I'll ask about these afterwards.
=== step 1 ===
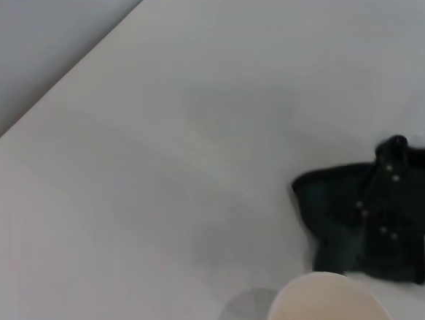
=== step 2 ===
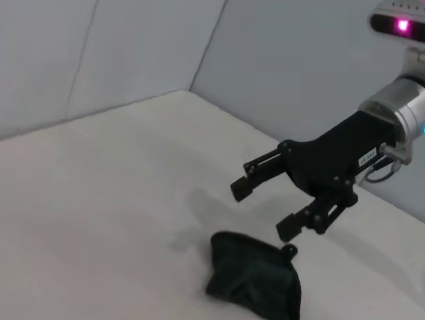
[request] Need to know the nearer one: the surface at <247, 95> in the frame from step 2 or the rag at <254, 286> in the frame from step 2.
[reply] The rag at <254, 286> in the frame from step 2
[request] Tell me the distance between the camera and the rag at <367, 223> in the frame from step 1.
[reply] 12.9 inches
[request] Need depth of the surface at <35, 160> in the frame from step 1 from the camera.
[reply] 15.0 inches
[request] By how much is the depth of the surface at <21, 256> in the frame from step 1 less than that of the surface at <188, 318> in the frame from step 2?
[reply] 2.4 inches
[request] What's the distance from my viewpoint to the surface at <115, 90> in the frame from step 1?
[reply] 16.9 inches
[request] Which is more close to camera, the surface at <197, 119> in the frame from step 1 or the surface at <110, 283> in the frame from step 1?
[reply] The surface at <110, 283> in the frame from step 1
